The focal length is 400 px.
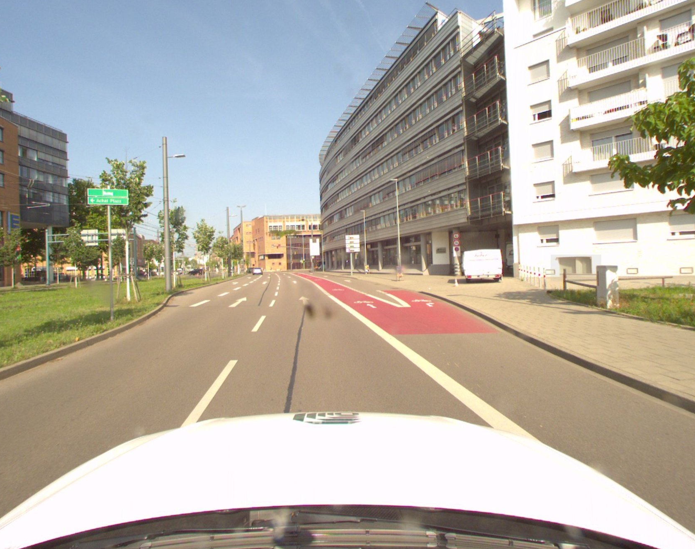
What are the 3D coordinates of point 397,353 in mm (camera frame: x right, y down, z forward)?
(834, 1342, 7041)

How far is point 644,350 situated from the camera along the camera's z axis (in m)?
6.44

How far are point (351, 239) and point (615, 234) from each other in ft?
103

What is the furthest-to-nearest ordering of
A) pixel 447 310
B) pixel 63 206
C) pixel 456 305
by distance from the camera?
pixel 63 206
pixel 456 305
pixel 447 310

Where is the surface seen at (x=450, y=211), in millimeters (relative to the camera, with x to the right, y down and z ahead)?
(8935, -5540, 35940)

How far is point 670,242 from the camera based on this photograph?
2483 centimetres

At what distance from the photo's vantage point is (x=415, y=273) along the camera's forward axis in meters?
43.7

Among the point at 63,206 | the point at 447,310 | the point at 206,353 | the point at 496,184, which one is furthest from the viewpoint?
the point at 63,206

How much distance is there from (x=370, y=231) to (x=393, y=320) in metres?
44.2

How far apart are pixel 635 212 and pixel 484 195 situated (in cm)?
1136

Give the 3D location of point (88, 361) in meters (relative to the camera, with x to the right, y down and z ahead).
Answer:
(-4.30, 1.42, 6.44)

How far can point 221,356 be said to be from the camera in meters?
6.93

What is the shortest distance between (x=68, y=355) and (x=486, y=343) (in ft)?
25.1

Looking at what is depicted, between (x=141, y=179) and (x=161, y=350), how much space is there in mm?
11207

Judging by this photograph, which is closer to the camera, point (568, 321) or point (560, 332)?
point (560, 332)

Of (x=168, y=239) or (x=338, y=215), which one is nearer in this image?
(x=168, y=239)

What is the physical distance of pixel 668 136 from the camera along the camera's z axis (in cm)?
913

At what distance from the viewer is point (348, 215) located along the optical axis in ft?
213

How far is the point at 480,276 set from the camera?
25162 millimetres

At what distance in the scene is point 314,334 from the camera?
29.2 feet

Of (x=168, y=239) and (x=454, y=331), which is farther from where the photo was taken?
(x=168, y=239)

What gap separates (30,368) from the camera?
584 cm

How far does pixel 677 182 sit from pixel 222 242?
4652 cm
